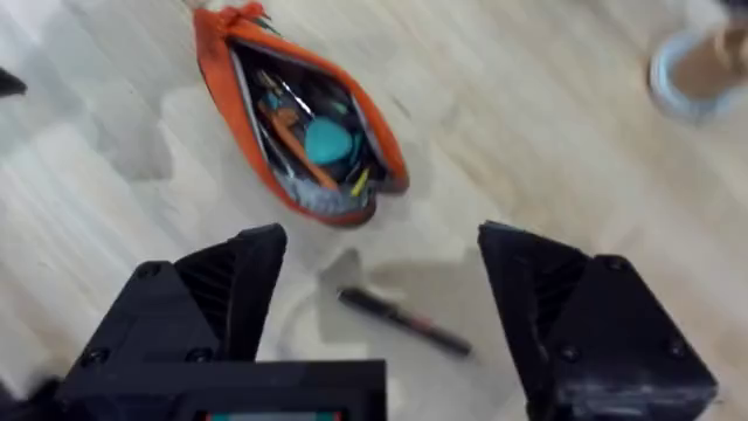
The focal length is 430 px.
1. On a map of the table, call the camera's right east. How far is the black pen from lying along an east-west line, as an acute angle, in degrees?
24 deg
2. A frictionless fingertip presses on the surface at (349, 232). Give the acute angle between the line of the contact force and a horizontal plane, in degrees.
90 deg
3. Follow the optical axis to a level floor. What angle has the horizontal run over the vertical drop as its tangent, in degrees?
5 deg
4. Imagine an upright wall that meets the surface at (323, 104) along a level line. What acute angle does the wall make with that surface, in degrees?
83 deg
